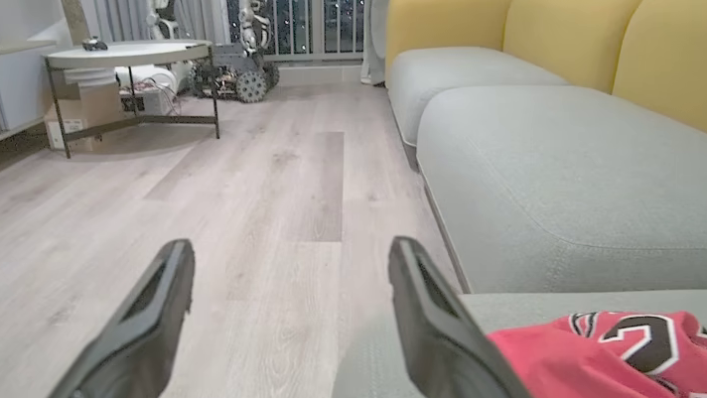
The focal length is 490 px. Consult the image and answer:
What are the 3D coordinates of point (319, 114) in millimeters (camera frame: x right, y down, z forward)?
(-193, -470, 2772)

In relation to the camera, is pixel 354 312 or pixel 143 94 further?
pixel 143 94

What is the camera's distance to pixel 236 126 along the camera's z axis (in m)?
2.597

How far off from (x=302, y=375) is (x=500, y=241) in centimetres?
43.3

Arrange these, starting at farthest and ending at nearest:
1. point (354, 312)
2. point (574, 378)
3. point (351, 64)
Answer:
1. point (351, 64)
2. point (354, 312)
3. point (574, 378)

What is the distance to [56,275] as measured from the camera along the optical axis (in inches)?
48.72

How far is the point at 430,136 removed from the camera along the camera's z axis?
1.526 meters

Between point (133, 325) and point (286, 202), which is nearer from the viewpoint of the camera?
point (133, 325)

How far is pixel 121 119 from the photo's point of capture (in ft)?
7.636

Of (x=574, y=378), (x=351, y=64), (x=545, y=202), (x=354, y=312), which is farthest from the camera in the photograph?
(x=351, y=64)

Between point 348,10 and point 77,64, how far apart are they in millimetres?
2243

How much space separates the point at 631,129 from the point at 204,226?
3.730ft

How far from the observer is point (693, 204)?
796 mm

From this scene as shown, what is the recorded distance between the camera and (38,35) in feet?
8.361

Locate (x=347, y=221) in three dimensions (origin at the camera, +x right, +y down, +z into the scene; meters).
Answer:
(-0.022, 0.072, 1.546)

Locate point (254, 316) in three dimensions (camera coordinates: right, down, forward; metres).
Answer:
(-0.220, 0.263, 1.102)

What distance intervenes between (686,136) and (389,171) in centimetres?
100.8

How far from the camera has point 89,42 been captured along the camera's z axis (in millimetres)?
2240

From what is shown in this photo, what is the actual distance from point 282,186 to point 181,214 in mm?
396

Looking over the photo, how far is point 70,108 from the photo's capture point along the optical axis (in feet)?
6.922

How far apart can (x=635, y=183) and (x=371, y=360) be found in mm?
593

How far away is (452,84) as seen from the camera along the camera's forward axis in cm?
175.4

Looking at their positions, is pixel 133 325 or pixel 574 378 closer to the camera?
pixel 133 325
